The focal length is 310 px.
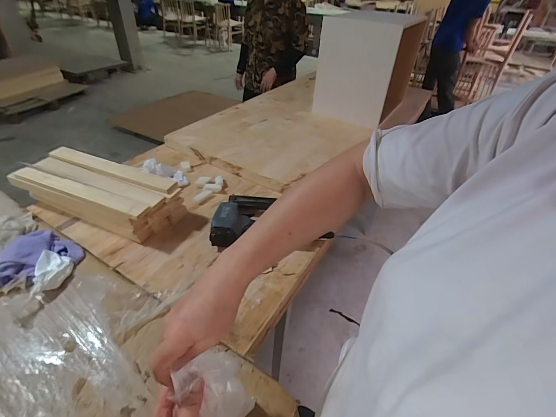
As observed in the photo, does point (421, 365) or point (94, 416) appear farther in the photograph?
point (94, 416)

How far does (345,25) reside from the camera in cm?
108.4

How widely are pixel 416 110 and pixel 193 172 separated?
1057 mm

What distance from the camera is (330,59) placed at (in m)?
1.16

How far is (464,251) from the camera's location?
223mm

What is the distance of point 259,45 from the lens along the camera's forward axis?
174.6 cm

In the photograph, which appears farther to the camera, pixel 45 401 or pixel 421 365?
pixel 45 401

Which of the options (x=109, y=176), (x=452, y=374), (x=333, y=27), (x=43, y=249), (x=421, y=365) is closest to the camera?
(x=452, y=374)

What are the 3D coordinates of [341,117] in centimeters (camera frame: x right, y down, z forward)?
(26.3, -37.6, 125.6)

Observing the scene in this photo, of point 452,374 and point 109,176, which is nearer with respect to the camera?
point 452,374

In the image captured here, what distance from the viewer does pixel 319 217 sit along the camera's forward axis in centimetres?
35.5

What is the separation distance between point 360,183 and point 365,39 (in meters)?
1.00

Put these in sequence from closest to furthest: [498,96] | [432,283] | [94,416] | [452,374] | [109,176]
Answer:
[452,374] → [432,283] → [498,96] → [94,416] → [109,176]

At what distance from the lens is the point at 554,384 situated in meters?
0.14

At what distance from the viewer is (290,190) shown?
365 millimetres

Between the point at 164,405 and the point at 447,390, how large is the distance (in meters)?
0.29

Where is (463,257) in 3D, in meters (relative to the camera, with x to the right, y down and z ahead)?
(0.135, 0.036, 0.221)

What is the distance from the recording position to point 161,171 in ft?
2.74

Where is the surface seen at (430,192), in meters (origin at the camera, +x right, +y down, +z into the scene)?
(0.148, -0.016, 0.296)

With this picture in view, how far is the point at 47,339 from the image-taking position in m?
0.50

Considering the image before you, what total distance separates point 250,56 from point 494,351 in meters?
1.95

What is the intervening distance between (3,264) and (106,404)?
13.71 inches

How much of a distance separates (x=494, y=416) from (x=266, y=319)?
16.83 inches
